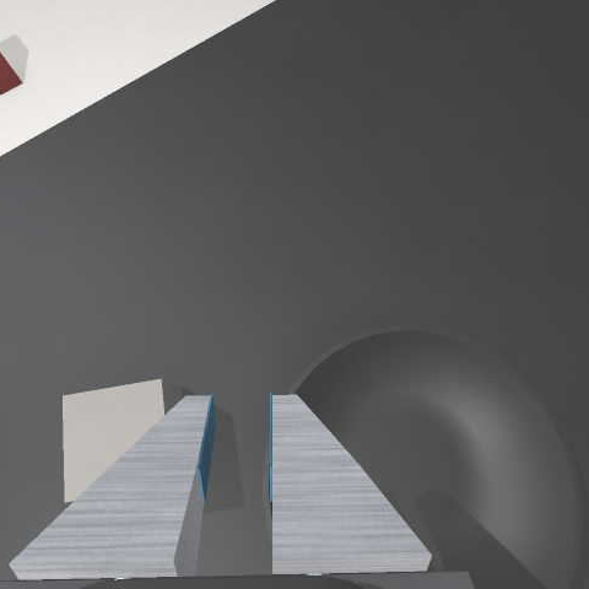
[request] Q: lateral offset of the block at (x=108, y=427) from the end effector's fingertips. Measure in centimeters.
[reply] Best guess: 6.8 cm to the left.
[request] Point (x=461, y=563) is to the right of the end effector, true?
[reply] yes
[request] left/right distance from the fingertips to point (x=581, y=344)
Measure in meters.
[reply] 0.207 m to the right, more or less.
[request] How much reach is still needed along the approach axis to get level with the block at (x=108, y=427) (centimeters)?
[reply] Still 4.1 cm.
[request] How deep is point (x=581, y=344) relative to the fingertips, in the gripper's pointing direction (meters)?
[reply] About 0.110 m, forward only.
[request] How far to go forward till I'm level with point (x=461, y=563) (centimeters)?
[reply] About 1.6 cm.
